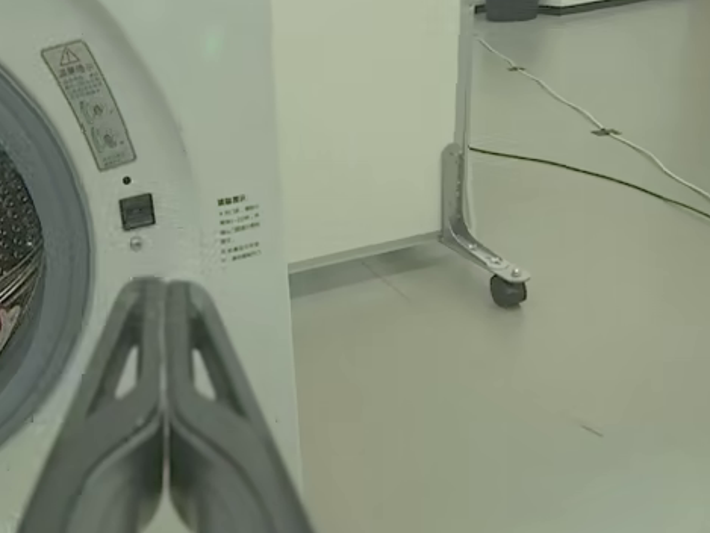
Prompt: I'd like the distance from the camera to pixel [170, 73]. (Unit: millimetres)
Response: In this image, the depth of pixel [170, 73] is roughly 390 millimeters.

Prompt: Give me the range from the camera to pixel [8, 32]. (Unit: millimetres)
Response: The distance between the lens and pixel [8, 32] is 346 millimeters.

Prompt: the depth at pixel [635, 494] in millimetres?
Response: Seen from the camera, pixel [635, 494] lies at a depth of 876 millimeters.

